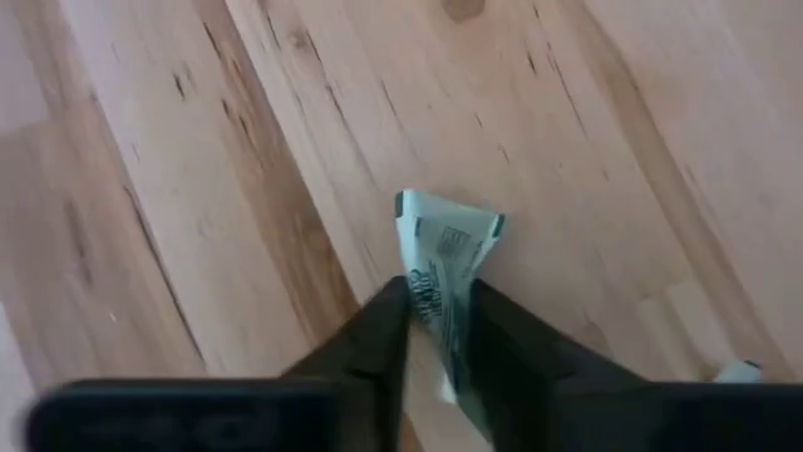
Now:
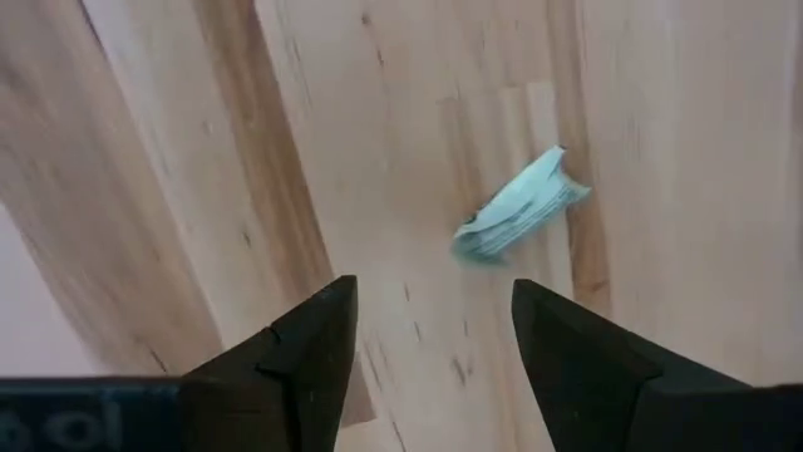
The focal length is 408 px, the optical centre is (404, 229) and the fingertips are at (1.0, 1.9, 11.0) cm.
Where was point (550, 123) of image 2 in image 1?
[712, 328]
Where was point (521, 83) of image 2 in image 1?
[658, 291]
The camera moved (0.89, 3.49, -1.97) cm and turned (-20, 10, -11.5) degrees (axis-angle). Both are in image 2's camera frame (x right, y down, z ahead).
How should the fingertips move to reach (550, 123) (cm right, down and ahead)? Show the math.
In image 1: (712, 328)
Lens distortion: small
Without the rotation = (712, 328) rotated by (20, -10, 11.5) degrees = (594, 226)
Shift in y = 226 - 123 = 103 px
Pixels from centre = 226 - 229 = -3 px
Depth = (focal length * move down - pixels from centre * move ahead) / shift = (408 * 3.49 - (-3) * (-1.97)) / 103 = (1423.92 - 5.91) / 103 = 1418.01 / 103 = 13.8 cm
Right of the camera = (x - centre x) * depth / focal length = (550 - 404) * 13.8 / 408 = 4.9 cm
Down from the camera = (y - centre y) * depth / focal length = (123 - 229) * 13.8 / 408 = -3.6 cm
From the fingertips = (right, down, depth) - fingertips = (4.9, -3.6, 13.8) - (1.0, 1.9, 11.0) = (3.9, -5.5, 2.8) cm
Between the fingers? no
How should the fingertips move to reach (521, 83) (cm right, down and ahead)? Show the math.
In image 1: (658, 291)
Lens distortion: small
Without the rotation = (658, 291) rotated by (20, -10, 11.5) degrees = (564, 187)
Shift in y = 187 - 83 = 104 px
Pixels from centre = 187 - 229 = -42 px
Depth = (focal length * move down - pixels from centre * move ahead) / shift = (408 * 3.49 - (-42) * (-1.97)) / 104 = (1423.92 - 82.74) / 104 = 1341.18 / 104 = 12.9 cm
Right of the camera = (x - centre x) * depth / focal length = (521 - 404) * 12.9 / 408 = 3.7 cm
Down from the camera = (y - centre y) * depth / focal length = (83 - 229) * 12.9 / 408 = -4.6 cm
From the fingertips = (right, down, depth) - fingertips = (3.7, -4.6, 12.9) - (1.0, 1.9, 11.0) = (2.7, -6.5, 1.9) cm
Between the fingers? no
